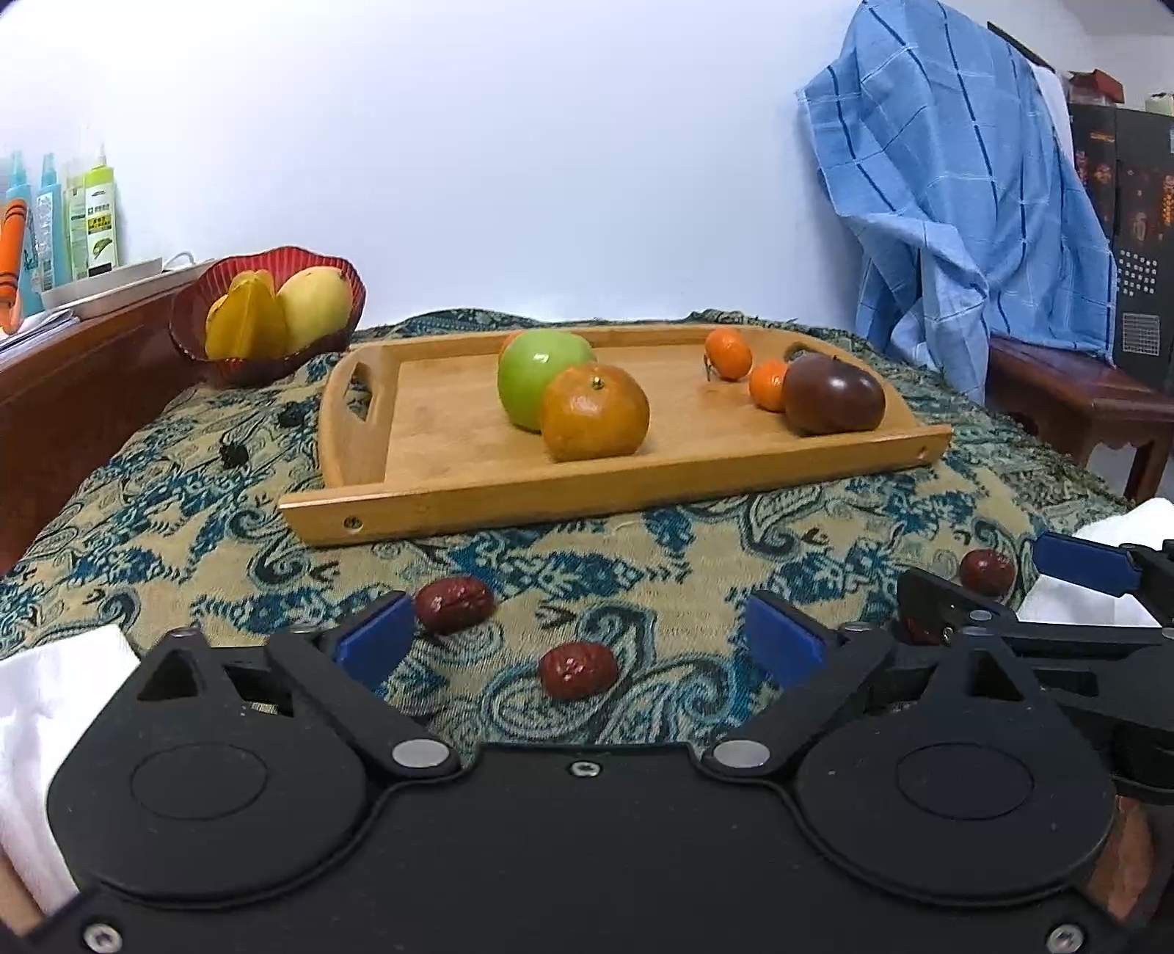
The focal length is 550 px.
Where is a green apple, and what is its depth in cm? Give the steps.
Location: (536, 356)
Endpoints: (505, 410), (567, 331)
Span in pixels = sqrt((567 - 505)**2 + (410 - 331)**2) = 100 px
Physical span ~ 5.7 cm
Depth = focal length * physical span / span in pixels = 550 * 5.7 / 100 = 31.4 cm
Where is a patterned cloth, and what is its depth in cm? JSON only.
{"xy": [169, 538], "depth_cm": 22.9}
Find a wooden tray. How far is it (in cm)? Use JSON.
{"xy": [434, 459], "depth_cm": 28.9}
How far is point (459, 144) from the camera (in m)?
0.65
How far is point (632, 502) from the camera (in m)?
0.26
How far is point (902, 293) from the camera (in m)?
0.75
